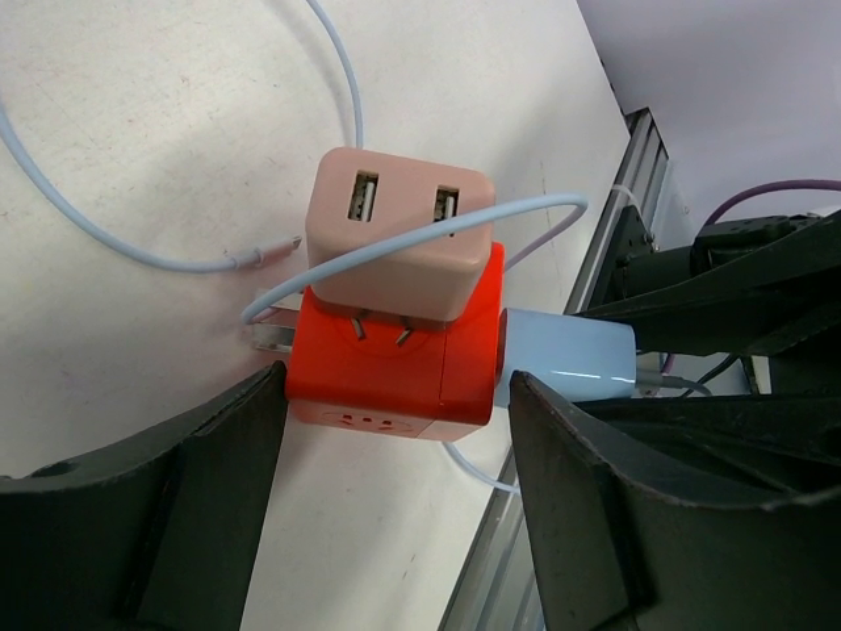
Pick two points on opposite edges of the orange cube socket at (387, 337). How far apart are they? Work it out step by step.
Physical size: about 5.8 cm
Edge pixels: (296, 332), (498, 343)
Size in pixels = sqrt((498 - 296)^2 + (343 - 332)^2) = 202 px
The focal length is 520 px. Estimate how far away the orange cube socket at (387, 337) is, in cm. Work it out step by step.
Depth = focal length * physical size / size in pixels = 520 * 5.8 / 202 = 14.9 cm
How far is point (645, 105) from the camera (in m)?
0.603
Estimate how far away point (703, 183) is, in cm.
63.7
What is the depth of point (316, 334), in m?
0.144
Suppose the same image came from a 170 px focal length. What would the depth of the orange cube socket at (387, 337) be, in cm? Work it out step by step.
Depth = focal length * physical size / size in pixels = 170 * 5.8 / 202 = 4.9 cm
